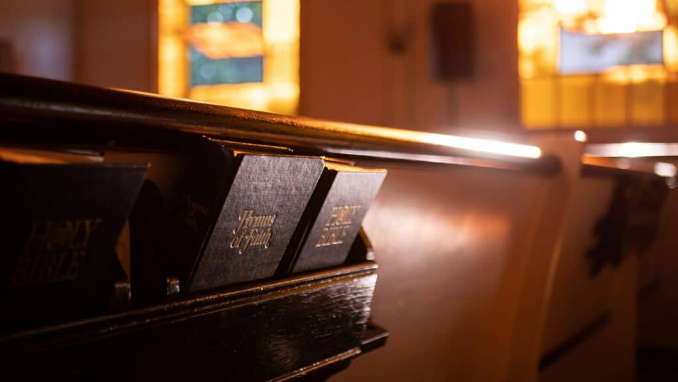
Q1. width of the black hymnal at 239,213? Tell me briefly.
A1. Edge to edge, the black hymnal at 239,213 spans 0.15 metres.

